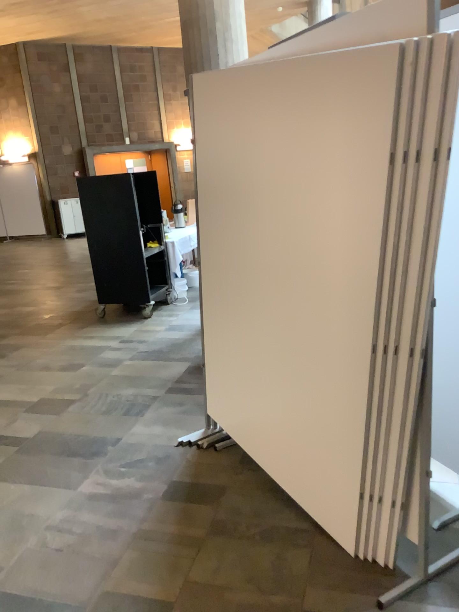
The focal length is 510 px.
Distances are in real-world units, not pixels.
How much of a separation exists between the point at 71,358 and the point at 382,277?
3467 millimetres

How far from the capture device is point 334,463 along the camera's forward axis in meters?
1.96

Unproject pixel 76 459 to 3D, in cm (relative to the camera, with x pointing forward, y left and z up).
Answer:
(284, 86, -87)

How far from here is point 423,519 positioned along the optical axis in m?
1.79

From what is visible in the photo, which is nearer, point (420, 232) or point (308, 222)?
point (420, 232)

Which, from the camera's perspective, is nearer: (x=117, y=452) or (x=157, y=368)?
(x=117, y=452)

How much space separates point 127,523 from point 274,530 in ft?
2.20

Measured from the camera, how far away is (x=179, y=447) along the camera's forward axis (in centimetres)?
285

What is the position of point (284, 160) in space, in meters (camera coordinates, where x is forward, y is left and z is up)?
(1.85, -0.20, 0.53)

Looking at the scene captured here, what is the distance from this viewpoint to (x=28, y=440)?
10.2 ft

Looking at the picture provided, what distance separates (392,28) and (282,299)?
1.00m

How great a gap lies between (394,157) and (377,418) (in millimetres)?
864

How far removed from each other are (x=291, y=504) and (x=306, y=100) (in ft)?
5.55

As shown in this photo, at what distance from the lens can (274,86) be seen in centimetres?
181

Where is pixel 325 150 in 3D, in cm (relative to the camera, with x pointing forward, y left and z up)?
(166, -31, 50)

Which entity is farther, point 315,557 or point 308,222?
point 315,557

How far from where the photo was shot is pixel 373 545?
1.92 m

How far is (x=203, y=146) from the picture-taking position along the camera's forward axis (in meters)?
2.30

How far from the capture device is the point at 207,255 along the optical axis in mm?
2535

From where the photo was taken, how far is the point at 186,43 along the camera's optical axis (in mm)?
4141

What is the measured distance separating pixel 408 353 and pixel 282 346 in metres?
0.62

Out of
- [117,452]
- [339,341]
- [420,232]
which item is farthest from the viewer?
[117,452]

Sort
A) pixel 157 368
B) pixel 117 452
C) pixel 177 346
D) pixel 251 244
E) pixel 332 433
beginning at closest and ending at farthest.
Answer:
pixel 332 433 < pixel 251 244 < pixel 117 452 < pixel 157 368 < pixel 177 346
